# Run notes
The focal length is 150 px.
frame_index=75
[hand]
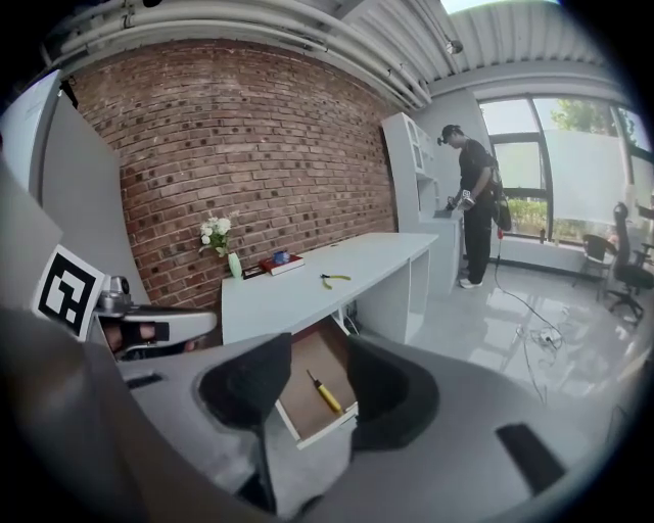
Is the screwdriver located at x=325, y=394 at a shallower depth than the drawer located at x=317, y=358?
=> Yep
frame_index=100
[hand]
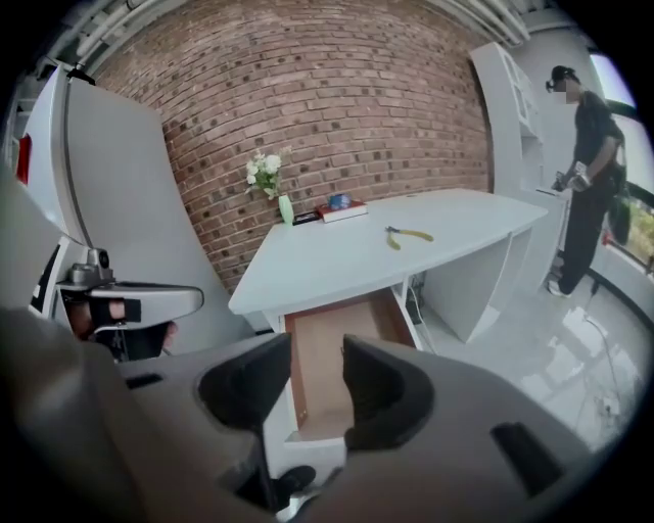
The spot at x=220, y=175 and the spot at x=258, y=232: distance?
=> 33.4 cm
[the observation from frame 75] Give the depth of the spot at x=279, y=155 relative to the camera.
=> 81.0 cm
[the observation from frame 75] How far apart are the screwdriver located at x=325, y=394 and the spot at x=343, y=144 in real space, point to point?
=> 152.3 cm
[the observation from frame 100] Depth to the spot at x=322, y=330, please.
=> 41.8 cm
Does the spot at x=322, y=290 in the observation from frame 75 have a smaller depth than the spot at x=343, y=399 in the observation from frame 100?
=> Nope
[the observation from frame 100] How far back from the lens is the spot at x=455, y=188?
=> 78.4 cm
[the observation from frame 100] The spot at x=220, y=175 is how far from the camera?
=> 58.9 cm
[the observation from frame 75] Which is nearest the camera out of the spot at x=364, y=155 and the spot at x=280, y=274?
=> The spot at x=280, y=274
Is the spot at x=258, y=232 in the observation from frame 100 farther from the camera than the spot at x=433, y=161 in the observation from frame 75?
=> Nope
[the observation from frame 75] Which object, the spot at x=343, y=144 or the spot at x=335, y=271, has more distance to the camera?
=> The spot at x=343, y=144
